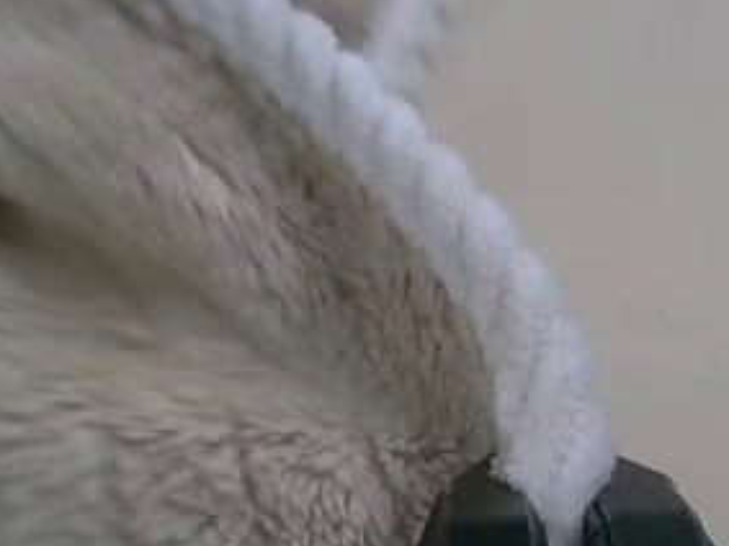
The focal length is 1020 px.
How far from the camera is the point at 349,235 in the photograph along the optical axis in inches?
3.90

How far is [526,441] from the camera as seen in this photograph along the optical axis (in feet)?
0.272

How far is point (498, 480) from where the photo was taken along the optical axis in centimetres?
8.1

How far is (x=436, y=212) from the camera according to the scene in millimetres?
95

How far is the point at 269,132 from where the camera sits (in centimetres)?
10.3

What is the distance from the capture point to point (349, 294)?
0.099 m

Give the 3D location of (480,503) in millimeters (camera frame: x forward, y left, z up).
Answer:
(77, -9, -18)

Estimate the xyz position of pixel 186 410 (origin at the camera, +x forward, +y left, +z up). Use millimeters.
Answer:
(97, 17, -13)

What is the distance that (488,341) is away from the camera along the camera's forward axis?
0.089 m

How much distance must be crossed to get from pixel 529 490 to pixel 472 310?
1.8 centimetres

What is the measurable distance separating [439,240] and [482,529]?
0.030 metres

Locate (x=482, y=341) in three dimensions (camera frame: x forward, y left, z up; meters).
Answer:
(0.089, -0.011, -0.006)

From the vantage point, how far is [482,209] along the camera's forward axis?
95 millimetres

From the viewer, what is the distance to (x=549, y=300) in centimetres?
9.1
